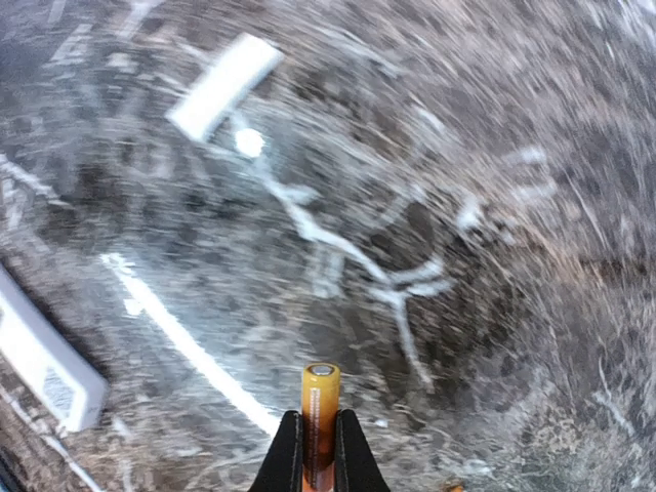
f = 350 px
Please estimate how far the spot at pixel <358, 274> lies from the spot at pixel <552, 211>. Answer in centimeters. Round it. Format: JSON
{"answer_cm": 10}

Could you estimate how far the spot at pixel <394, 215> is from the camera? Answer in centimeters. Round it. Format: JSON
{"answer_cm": 15}

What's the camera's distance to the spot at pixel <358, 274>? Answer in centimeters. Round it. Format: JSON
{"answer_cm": 15}

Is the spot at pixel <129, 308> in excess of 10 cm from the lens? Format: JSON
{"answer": true}

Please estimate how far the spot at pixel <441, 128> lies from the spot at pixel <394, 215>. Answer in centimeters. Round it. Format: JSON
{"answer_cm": 5}

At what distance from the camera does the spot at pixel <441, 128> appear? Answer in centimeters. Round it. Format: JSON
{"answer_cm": 15}

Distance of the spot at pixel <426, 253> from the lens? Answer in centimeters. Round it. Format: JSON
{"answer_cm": 14}

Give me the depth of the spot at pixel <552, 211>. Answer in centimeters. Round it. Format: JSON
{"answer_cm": 14}

